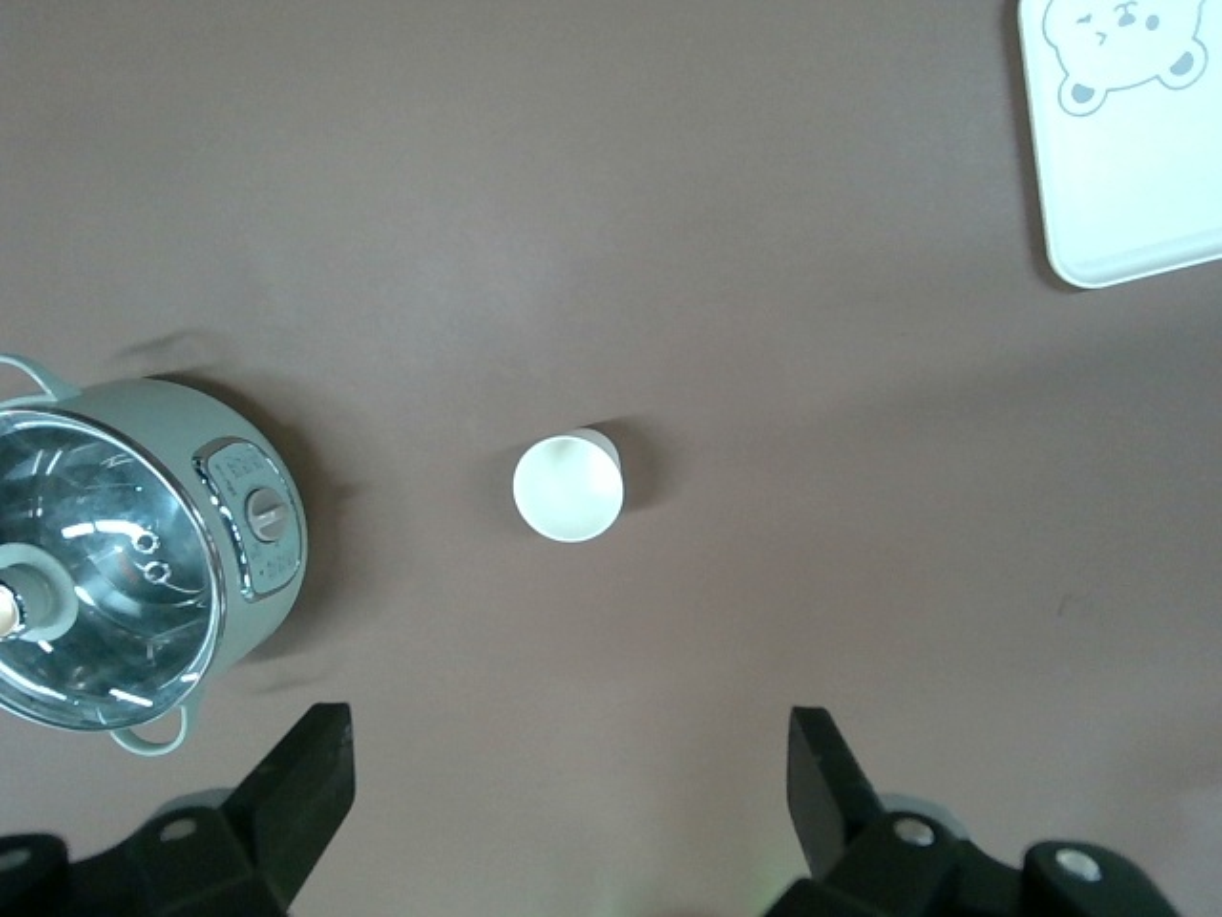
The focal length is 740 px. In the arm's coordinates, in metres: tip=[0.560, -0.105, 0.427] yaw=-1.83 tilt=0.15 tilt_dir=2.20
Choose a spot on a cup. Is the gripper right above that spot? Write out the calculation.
Cup: at (566, 478)
Spot straight below the gripper: (657, 433)
Gap right in the image ≈ -0.059 m
Gap up in the image ≈ -0.018 m
Image right, in the arm's axes = (cos(yaw), sin(yaw)) = (cos(-1.83), sin(-1.83)) = (-0.256, -0.967)
Image up, in the arm's axes = (-sin(yaw), cos(yaw)) = (0.967, -0.256)
Move = gap right · image right + gap up · image up = -0.059 · (-0.256, -0.967) + (-0.018) · (0.967, -0.256) = (-0.002, 0.062) m
New position = tip + move = (0.560, -0.105) + (-0.002, 0.062) = (0.558, -0.043) m
Distance to move = √((-0.002)² + 0.062²) = 0.062 m
Lined up (within 0.02 m)? 0.062 ≥ 0.02, so no
